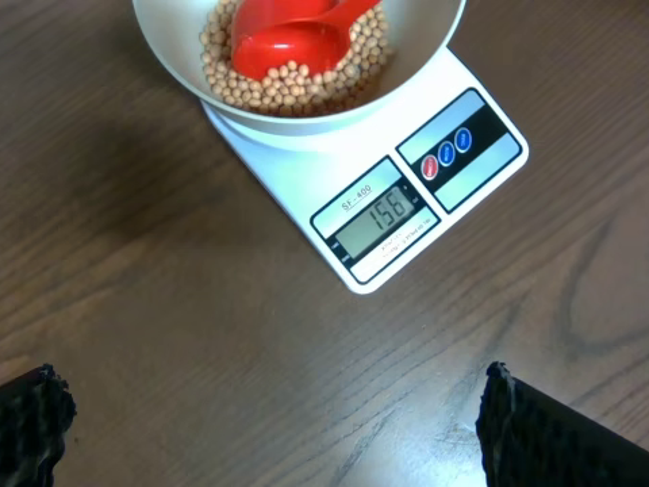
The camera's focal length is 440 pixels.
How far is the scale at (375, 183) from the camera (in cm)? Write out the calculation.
Actual span: about 15.4 cm
Edge pixels: (280, 204), (456, 58)
Apparent span = sqrt((456 - 280)^2 + (204 - 58)^2) = 229 px
Depth = focal length * actual span / apparent span = 440 * 15.4 / 229 = 29.6 cm
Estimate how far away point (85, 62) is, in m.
0.326
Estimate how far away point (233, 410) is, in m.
0.290
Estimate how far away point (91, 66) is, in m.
0.325
